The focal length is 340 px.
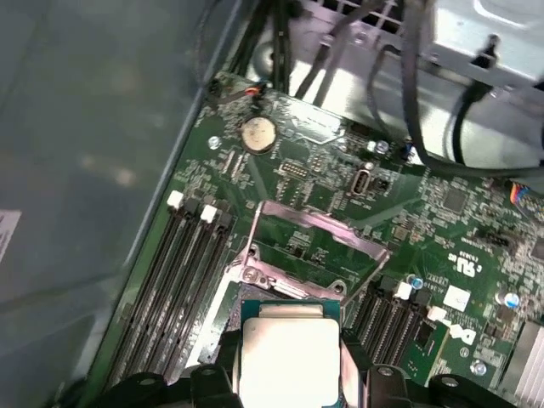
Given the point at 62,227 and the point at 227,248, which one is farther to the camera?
the point at 227,248

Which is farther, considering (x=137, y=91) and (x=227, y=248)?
(x=227, y=248)

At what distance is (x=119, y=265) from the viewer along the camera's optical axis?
19.0 cm

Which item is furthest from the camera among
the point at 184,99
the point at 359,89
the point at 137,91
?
the point at 359,89

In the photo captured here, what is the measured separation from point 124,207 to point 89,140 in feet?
0.18

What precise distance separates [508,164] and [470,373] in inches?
5.10

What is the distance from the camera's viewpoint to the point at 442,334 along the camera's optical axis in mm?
166

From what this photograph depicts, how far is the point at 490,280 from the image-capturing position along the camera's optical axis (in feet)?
0.65

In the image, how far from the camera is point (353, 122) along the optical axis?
0.650 ft

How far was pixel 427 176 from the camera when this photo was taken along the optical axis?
200 mm

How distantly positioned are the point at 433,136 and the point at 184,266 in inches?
6.88

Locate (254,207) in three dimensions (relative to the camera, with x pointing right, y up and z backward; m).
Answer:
(-0.009, 0.000, -0.203)

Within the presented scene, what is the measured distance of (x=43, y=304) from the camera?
0.442 feet

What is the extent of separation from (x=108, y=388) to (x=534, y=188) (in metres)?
0.29

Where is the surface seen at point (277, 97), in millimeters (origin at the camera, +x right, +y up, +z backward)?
(4, 67, -205)

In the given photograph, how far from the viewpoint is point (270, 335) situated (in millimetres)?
146

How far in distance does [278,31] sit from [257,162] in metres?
0.09

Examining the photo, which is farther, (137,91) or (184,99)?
(184,99)

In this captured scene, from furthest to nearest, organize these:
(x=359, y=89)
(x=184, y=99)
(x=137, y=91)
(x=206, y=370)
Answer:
(x=359, y=89), (x=184, y=99), (x=137, y=91), (x=206, y=370)

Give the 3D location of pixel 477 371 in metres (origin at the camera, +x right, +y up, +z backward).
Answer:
(0.120, -0.095, -0.194)

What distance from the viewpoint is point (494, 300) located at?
0.20 metres

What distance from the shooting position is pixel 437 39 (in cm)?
12.1

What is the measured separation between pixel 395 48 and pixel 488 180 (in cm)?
10.1
